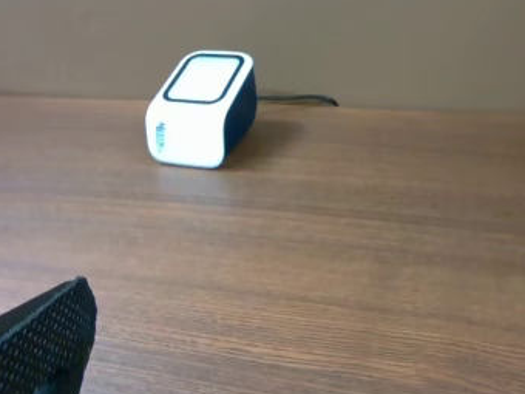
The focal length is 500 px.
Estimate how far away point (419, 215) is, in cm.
42.7
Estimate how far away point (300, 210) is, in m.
0.441
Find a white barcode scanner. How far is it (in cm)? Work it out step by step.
Position in the image: (203, 107)
Edge pixels: (147, 109), (255, 109)
Span in pixels = 255 − 147 = 108 px
Actual span ≈ 11.2 cm
Depth = focal length × actual span / span in pixels = 500 × 11.2 / 108 = 51.9 cm
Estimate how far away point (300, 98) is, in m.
0.649
